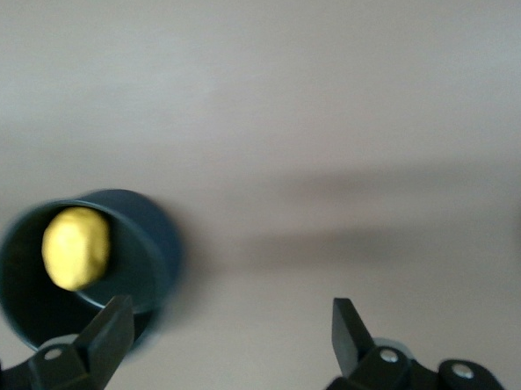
Would a move to the left bring the gripper in line with the pot at (x=133, y=267)? (Y/N)
Y
Still short of the pot at (x=133, y=267) after the jaws advance 0.29 meters straight ahead? (Y/N)
N
